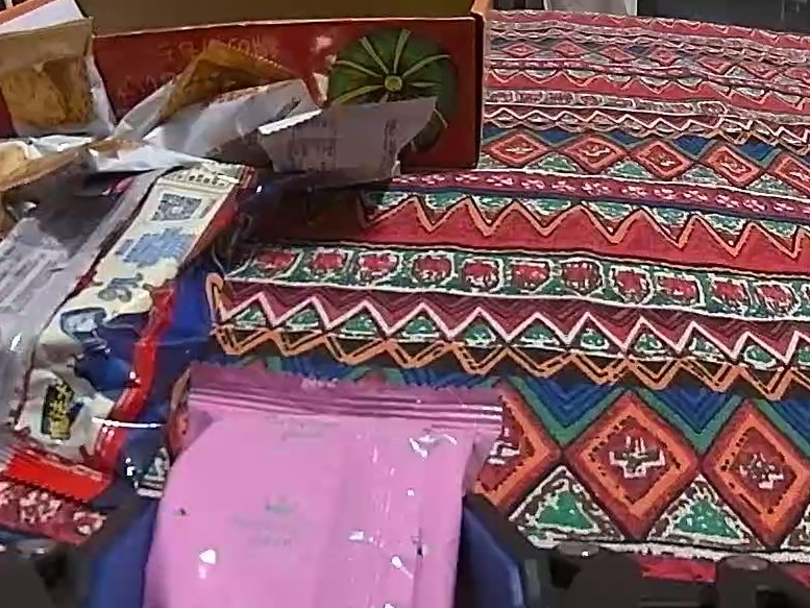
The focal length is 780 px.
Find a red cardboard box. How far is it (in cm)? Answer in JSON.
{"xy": [401, 27], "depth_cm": 30.4}
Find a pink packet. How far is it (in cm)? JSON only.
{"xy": [303, 550], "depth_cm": 12.1}
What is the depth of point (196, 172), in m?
0.265
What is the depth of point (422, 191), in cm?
31.6
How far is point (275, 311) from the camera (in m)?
0.250
